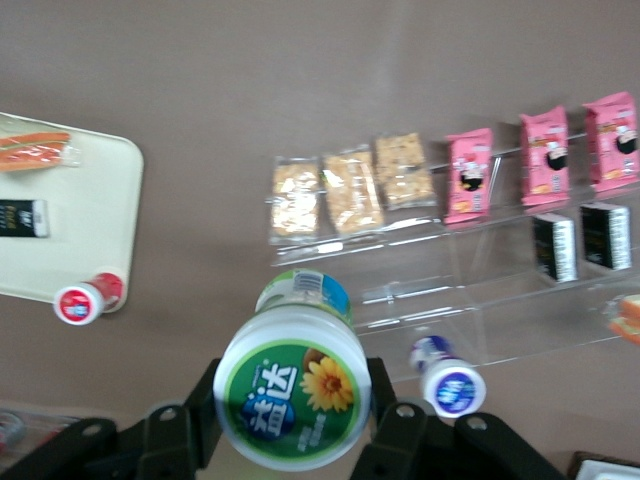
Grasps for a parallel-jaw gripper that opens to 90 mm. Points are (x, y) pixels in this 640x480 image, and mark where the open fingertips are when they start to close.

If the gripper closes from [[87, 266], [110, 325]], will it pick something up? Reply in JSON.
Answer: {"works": true}

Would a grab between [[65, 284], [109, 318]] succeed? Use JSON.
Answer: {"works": true}

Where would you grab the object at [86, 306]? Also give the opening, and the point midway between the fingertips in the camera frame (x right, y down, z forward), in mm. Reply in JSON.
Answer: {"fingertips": [[75, 275], [104, 322]], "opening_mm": 77, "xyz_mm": [-330, 82, 537]}

